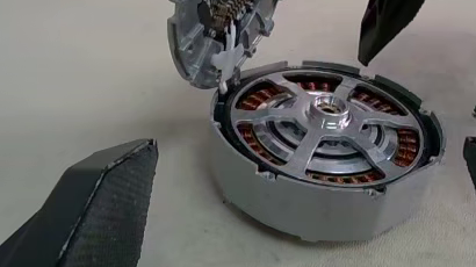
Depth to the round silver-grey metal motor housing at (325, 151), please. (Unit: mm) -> Around 157 millimetres
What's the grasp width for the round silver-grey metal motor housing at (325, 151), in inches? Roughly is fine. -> Around 3 inches
